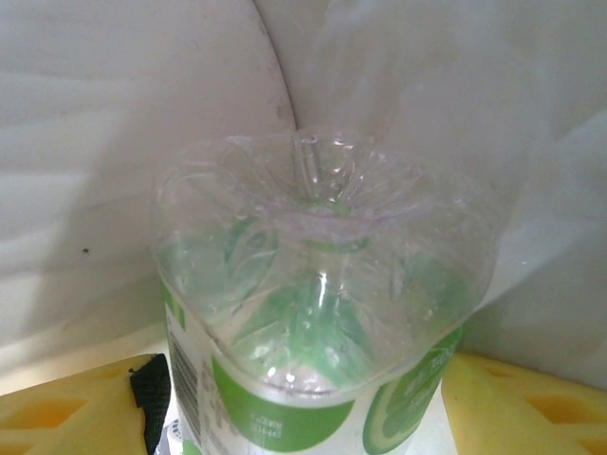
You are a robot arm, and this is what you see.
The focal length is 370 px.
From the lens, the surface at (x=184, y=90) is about 9.2cm away.
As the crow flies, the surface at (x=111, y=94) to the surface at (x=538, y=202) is 9.2cm.
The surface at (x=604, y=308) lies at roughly 6.6cm from the camera.
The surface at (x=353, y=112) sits 9.9cm from the camera.
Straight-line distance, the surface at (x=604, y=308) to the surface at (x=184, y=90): 10.0cm.
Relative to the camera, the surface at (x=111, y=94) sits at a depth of 8.3cm.
